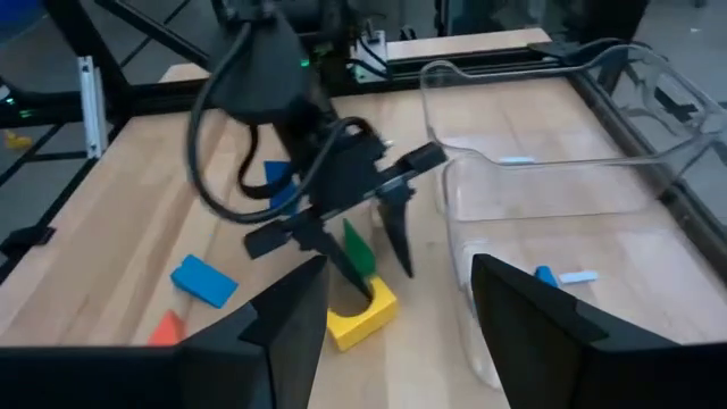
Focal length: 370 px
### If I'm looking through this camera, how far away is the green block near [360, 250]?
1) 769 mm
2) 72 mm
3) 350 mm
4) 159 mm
3

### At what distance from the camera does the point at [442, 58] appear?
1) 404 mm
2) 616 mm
2

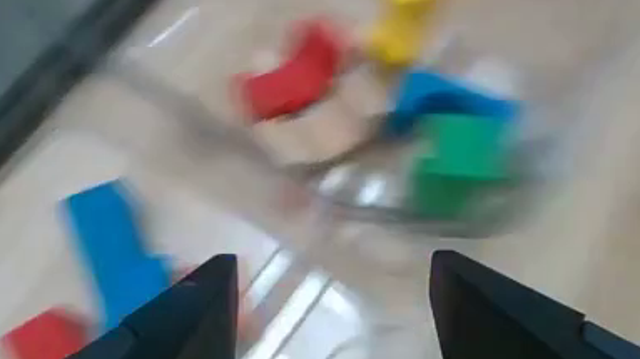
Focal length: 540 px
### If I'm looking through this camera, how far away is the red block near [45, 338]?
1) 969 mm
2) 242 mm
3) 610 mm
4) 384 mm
2

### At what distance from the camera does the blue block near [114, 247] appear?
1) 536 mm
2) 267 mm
2

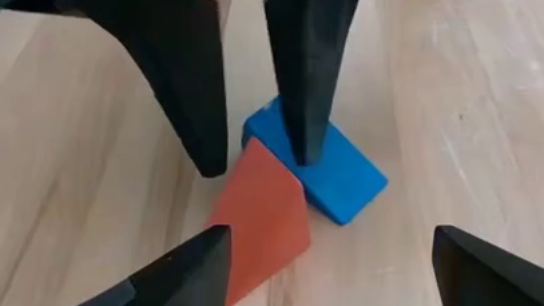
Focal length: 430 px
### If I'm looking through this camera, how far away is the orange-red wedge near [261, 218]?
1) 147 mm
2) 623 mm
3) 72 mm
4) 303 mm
1

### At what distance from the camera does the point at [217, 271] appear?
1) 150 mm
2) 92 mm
2

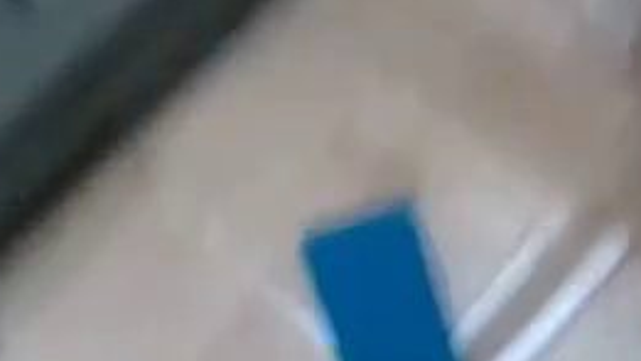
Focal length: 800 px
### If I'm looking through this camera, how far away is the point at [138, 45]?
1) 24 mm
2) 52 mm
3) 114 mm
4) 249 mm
4

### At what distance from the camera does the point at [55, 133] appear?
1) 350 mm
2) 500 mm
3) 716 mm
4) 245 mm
4

